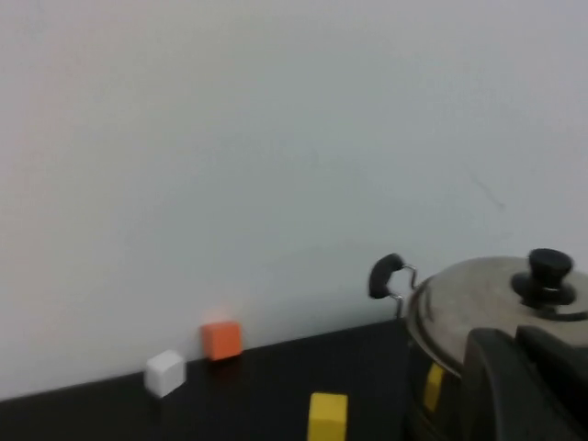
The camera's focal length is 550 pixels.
Operator: between the spot at pixel (27, 17) and the spot at pixel (355, 71) which is further from camera
Answer in a sentence.
Robot: From the camera's viewpoint, the farther of the spot at pixel (27, 17) and the spot at pixel (355, 71) is the spot at pixel (355, 71).
Operator: Check which of the spot at pixel (234, 367) and the spot at pixel (441, 355) is farther from the camera. Answer in a sentence.
Robot: Checking the spot at pixel (234, 367) against the spot at pixel (441, 355), the farther from the camera turns out to be the spot at pixel (234, 367).
Operator: Let me check the distance from the spot at pixel (33, 202) to the spot at pixel (111, 329). Answer in a sentence.
Robot: The distance of the spot at pixel (33, 202) from the spot at pixel (111, 329) is about 16.9 centimeters.
Operator: Nearer to camera: the spot at pixel (33, 202), or the spot at pixel (549, 226)? Answer in a sentence.
Robot: When the spot at pixel (33, 202) and the spot at pixel (549, 226) are compared by distance to the camera, the closer is the spot at pixel (33, 202).
Operator: Report the depth value at the spot at pixel (111, 329). Answer in a sentence.
Robot: From where the picture was taken, the spot at pixel (111, 329) is about 63.4 centimeters away.
Operator: How far is the spot at pixel (27, 17) away from the spot at pixel (234, 367)? Answer in a sentence.
Robot: The direct distance between the spot at pixel (27, 17) and the spot at pixel (234, 367) works out to 42.5 centimeters.
Operator: What is the Euclidean distance between the spot at pixel (549, 226) and the spot at pixel (441, 355)? Answer in a sentence.
Robot: distance from the spot at pixel (549, 226) to the spot at pixel (441, 355) is roughly 44.2 centimeters
